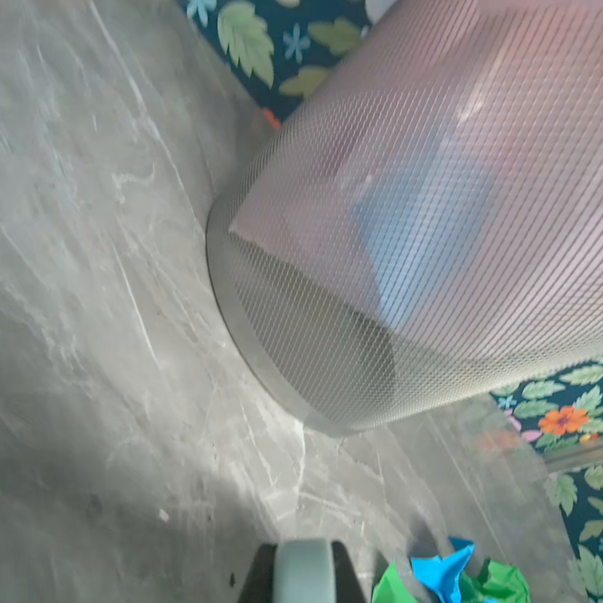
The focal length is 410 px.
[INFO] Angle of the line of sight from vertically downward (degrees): 61 degrees
